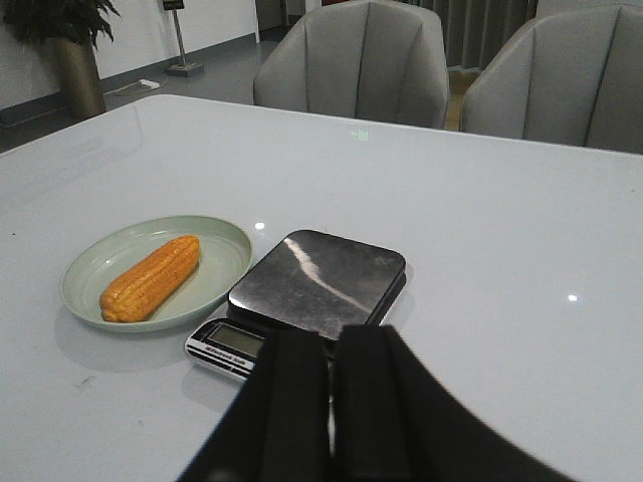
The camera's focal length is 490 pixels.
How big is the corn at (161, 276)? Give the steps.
Physical span ≈ 12.3 cm
Endpoints: (103, 318), (199, 250)
Span in pixels = √((199 - 103)² + (318 - 250)²) = 118 px
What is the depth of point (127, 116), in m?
1.05
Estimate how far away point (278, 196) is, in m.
0.71
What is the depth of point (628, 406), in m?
0.38
